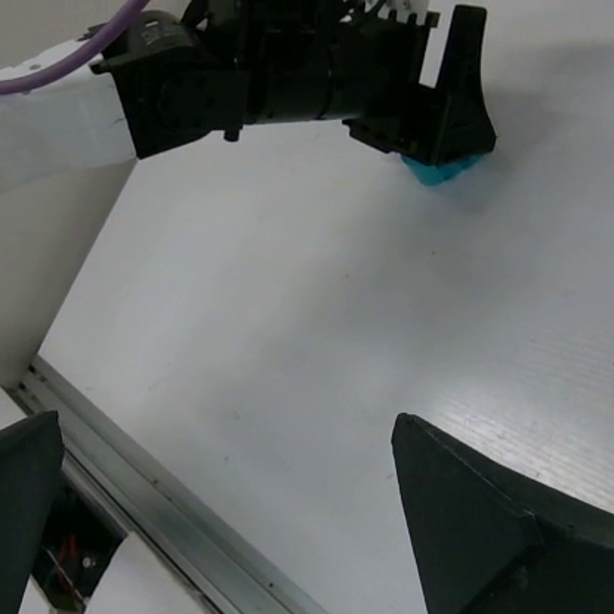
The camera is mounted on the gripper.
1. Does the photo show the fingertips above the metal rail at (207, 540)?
yes
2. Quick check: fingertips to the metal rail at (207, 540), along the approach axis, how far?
~0.120m
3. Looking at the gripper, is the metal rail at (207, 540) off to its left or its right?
left
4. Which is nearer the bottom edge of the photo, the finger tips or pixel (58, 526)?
pixel (58, 526)
